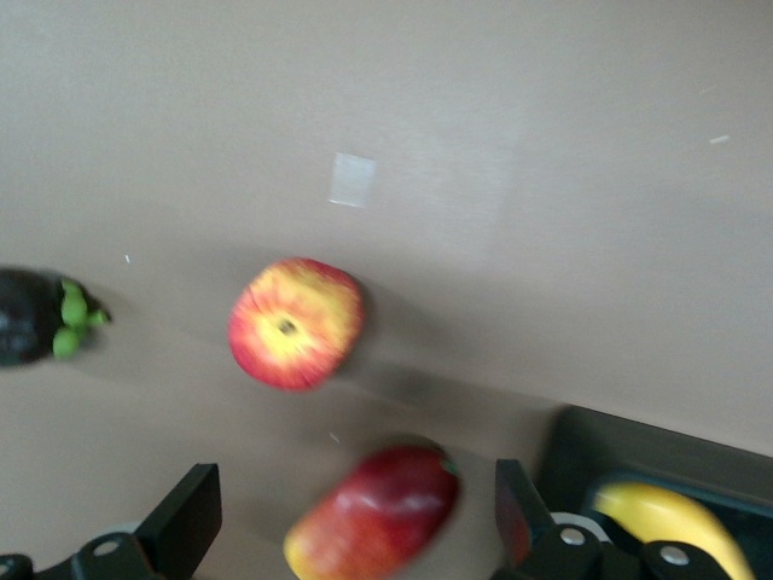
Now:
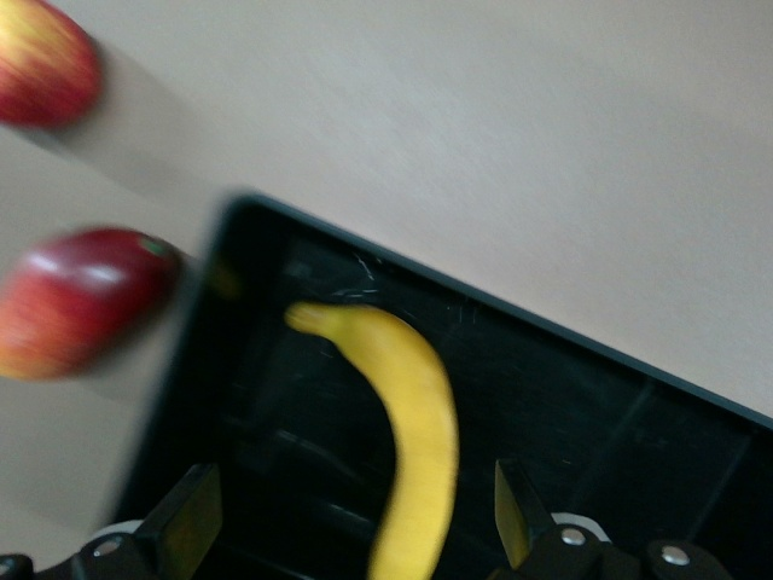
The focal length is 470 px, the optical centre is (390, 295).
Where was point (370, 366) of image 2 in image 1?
hidden
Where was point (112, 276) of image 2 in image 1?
[423, 502]
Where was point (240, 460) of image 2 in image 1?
out of view
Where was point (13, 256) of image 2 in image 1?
[285, 465]
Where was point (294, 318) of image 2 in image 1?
hidden
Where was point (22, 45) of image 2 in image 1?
[343, 330]
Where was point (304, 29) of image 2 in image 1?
[541, 241]
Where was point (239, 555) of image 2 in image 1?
out of view
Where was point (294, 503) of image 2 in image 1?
out of view
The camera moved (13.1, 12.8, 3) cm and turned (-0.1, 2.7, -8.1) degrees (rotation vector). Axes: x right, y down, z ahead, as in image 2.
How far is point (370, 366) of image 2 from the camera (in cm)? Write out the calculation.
In image 1: hidden, so can't triangulate
Depth ~ 25.2 cm
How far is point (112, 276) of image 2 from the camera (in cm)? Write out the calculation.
In image 1: (423, 502)
Lens distortion: small
Corrected for the turn = (423, 502) rotated by (0.1, -2.7, 8.1) degrees = (371, 502)
Disparity in x = 371 - 112 = 259 px
Pixels from centre = 371 - 390 = -19 px
Depth = (focal length * move right - pixels from centre * move ahead) / disparity = (470 * 13.1 - (-19) * 3) / 259 = (6157 - (-57)) / 259 = 6214 / 259 = 24.0 cm
